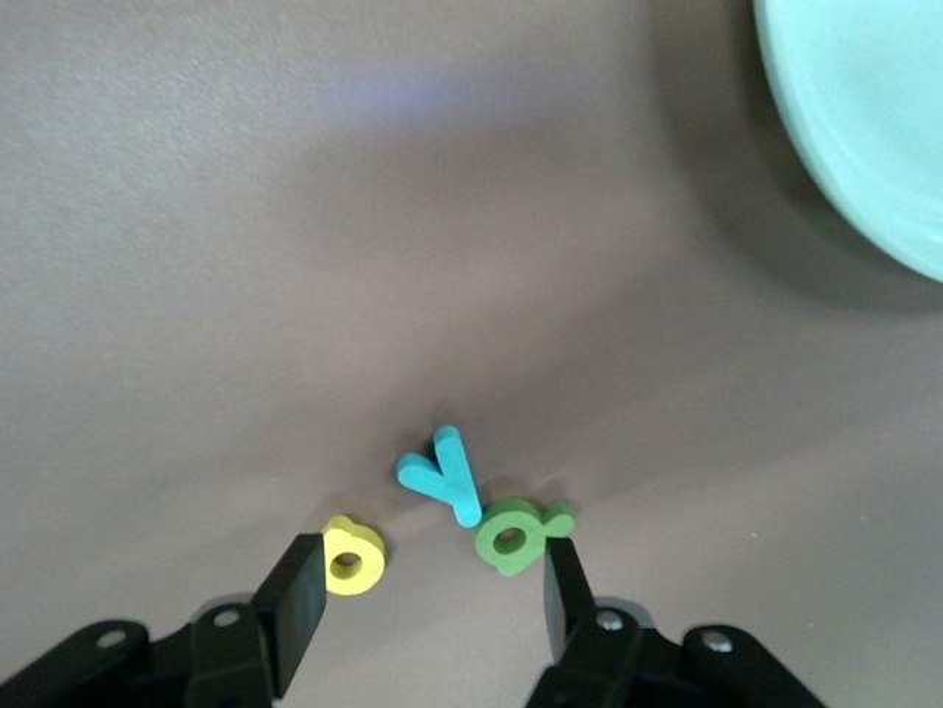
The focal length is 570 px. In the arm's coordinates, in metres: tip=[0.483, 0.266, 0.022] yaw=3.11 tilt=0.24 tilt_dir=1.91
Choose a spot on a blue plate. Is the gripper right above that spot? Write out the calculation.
Blue plate: pixel (856, 65)
Where the gripper would land: (434, 502)
Gap right in the image ~ 0.117 m
Gap up in the image ~ 0.133 m
Image right, in the arm's axes = (cos(yaw), sin(yaw)) = (cos(3.11), sin(3.11)) = (-1.000, 0.032)
Image up, in the arm's axes = (-sin(yaw), cos(yaw)) = (-0.032, -1.000)
Move = gap right * image right + gap up * image up = 0.117 * (-1.000, 0.032) + 0.133 * (-0.032, -1.000) = (-0.121, -0.129) m
Goal = tip + move = (0.483, 0.266) + (-0.121, -0.129) = (0.362, 0.137) m
Distance to move = sqrt((-0.121)**2 + (-0.129)**2) = 0.177 m
Lined up (within 0.02 m)? 0.177 >= 0.02, so no
